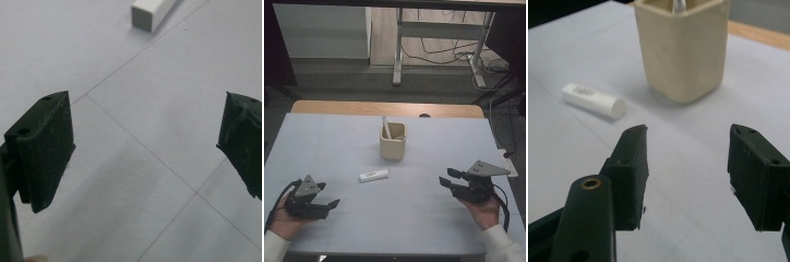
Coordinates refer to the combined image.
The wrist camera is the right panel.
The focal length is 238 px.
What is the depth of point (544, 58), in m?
0.413
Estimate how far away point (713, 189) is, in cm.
20.4
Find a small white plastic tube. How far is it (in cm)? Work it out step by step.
Position in the image: (593, 99)
Edge pixels: (590, 111), (596, 91)
Size in pixels = √((596 − 590)² + (111 − 91)²) = 21 px
Physical size ≈ 2.5 cm
Depth = focal length × physical size / size in pixels = 238 × 2.5 / 21 = 28.3 cm
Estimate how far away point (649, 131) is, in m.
0.261
